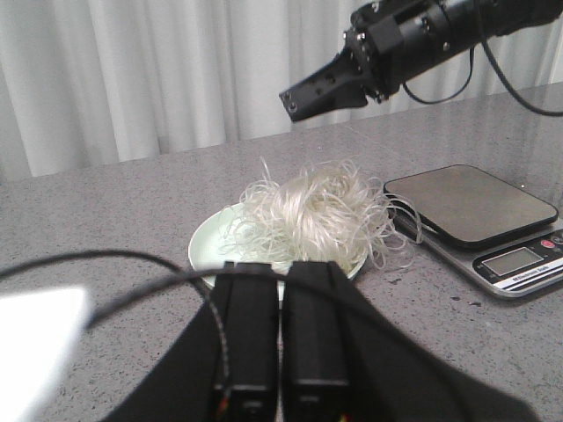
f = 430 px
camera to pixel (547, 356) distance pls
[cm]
Approx. 32.8 centimetres.
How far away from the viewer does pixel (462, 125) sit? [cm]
Approx. 78.9 centimetres.
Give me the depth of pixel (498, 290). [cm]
Approx. 37.1 centimetres.
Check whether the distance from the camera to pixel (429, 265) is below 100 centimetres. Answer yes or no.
Yes.
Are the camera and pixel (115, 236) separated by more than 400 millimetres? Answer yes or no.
Yes.
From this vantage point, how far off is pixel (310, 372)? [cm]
Approx. 7.8 centimetres.
